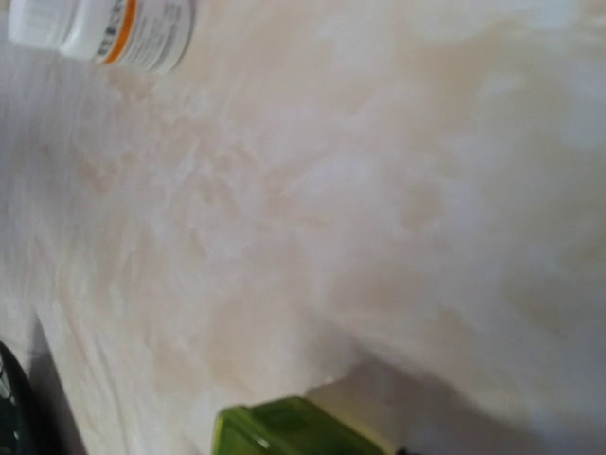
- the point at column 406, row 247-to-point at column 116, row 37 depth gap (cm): 5.0
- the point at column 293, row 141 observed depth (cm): 12.4
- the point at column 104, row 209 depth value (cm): 21.8
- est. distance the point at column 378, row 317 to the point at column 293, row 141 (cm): 5.0
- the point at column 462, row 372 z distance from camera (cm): 8.8
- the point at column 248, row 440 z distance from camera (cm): 9.8
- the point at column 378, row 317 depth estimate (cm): 10.3
